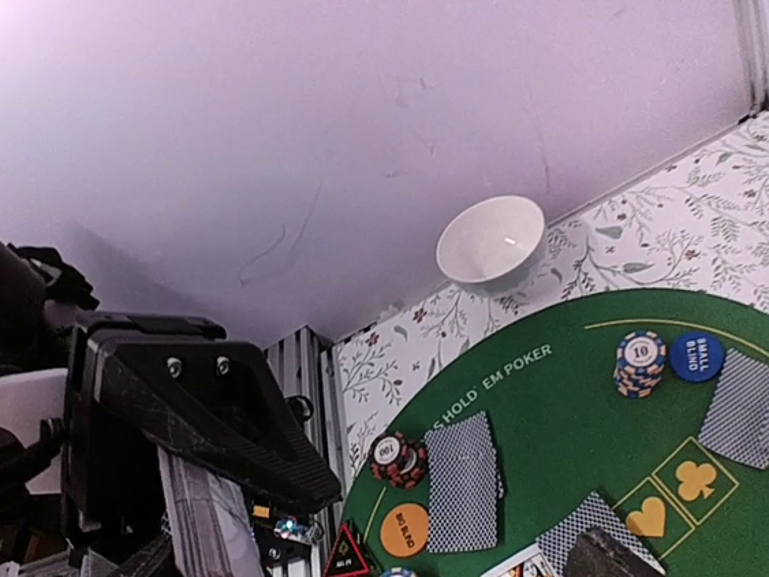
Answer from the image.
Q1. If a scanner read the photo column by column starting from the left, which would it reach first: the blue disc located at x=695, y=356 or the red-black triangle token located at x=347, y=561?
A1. The red-black triangle token.

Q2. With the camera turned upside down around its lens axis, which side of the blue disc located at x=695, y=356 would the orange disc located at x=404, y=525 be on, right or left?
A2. Right.

